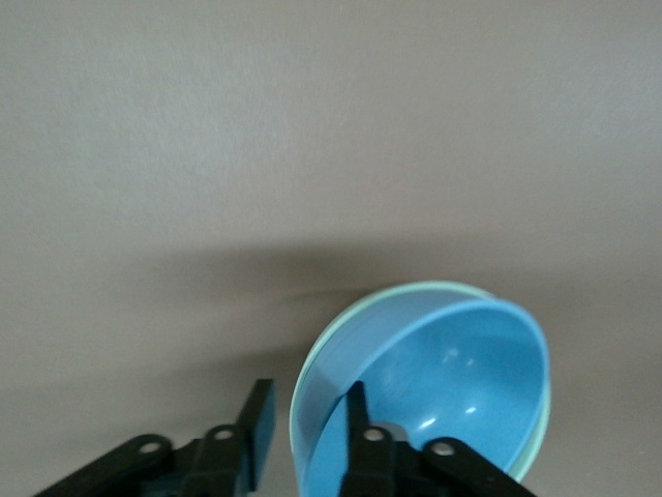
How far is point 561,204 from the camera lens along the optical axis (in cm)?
25.6

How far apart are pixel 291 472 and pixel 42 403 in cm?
14.7

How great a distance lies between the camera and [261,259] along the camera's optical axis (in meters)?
0.226

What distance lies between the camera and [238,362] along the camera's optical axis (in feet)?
0.764

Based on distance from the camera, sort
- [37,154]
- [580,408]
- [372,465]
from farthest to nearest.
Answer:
[580,408] → [37,154] → [372,465]

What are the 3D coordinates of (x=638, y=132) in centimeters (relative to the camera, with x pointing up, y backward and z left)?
(7.8, -25.8, -19.8)

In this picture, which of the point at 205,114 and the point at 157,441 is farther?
the point at 205,114

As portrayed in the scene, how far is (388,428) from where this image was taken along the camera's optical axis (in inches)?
6.45

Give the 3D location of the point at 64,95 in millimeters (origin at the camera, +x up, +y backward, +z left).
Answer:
(78, -196, 133)

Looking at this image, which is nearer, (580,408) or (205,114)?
(205,114)

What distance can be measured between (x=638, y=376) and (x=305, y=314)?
0.250 m

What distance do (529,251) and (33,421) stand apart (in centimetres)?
30.6

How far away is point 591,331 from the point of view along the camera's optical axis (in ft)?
0.903

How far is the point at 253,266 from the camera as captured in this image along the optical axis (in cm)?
22.6

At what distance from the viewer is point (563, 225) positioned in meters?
0.258

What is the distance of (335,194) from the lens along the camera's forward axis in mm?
228

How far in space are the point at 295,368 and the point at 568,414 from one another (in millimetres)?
200
